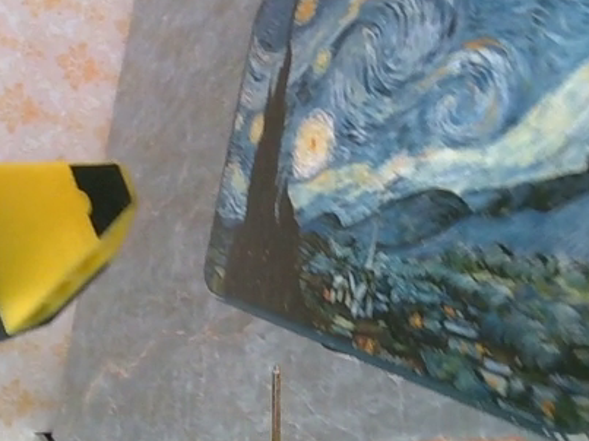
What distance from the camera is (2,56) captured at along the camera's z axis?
0.671 metres

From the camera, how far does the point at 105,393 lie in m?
0.518

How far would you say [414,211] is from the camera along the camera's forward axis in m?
0.148

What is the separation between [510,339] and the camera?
0.387 ft

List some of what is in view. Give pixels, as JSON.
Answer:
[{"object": "thin metal key", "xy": [275, 415]}]

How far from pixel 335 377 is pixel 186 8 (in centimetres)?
39.5

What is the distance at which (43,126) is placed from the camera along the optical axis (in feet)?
2.284

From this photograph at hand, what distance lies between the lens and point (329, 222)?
6.91 inches

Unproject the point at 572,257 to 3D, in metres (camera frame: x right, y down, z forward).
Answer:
(0.054, 0.007, 0.112)

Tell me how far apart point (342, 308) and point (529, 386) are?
6.0cm

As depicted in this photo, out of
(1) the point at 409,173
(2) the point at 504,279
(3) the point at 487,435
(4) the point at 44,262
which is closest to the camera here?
(2) the point at 504,279

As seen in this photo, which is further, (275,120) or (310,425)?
(310,425)

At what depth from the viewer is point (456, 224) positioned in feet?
0.446

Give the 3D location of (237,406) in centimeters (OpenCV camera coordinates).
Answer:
(-3.4, 11.1, 33.3)

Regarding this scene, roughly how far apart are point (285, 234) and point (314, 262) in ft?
0.067

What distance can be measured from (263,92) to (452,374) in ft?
0.449

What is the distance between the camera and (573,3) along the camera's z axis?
0.123 m

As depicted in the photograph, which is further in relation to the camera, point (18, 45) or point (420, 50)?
point (18, 45)
